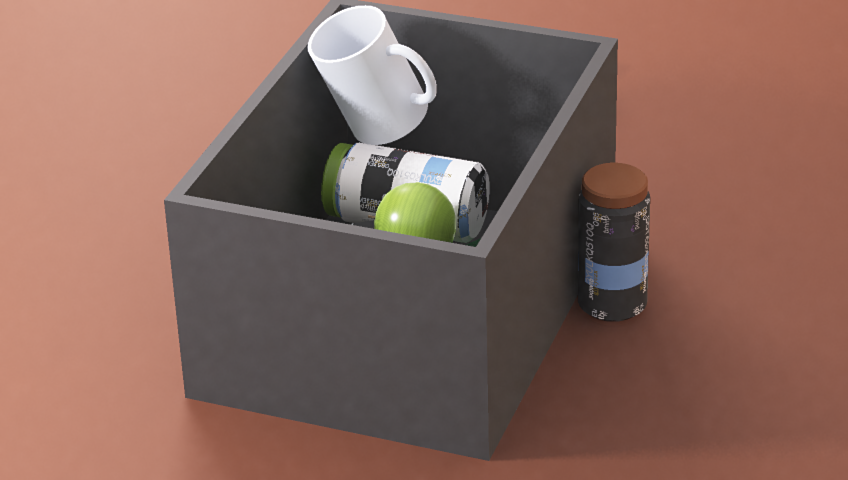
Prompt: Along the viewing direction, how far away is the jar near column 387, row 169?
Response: Approx. 228 centimetres.

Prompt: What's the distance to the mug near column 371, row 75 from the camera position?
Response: Approx. 225 centimetres.

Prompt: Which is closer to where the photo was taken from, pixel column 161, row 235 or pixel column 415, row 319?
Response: Pixel column 415, row 319.

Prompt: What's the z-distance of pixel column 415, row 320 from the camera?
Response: Approx. 203 centimetres.

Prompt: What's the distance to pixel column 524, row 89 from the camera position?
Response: Approx. 233 centimetres.

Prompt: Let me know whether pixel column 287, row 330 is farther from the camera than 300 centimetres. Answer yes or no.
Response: No.

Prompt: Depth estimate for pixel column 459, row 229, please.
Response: Approx. 226 centimetres.

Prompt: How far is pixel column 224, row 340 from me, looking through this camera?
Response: Approx. 212 centimetres.

